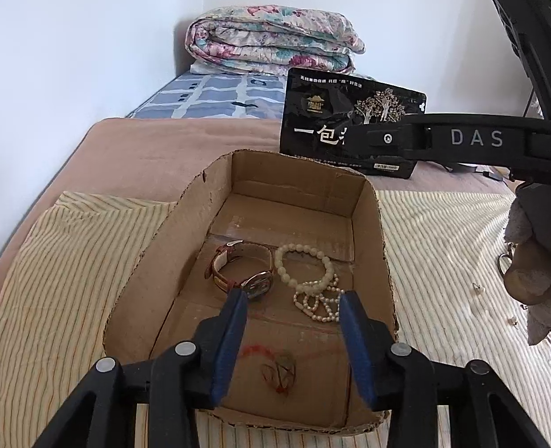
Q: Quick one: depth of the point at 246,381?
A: 17.6 centimetres
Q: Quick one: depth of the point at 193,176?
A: 37.4 centimetres
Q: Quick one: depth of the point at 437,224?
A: 34.1 centimetres
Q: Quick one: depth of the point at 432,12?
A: 112.2 centimetres
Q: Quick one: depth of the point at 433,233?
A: 32.6 centimetres
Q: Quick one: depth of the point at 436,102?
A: 156.4 centimetres
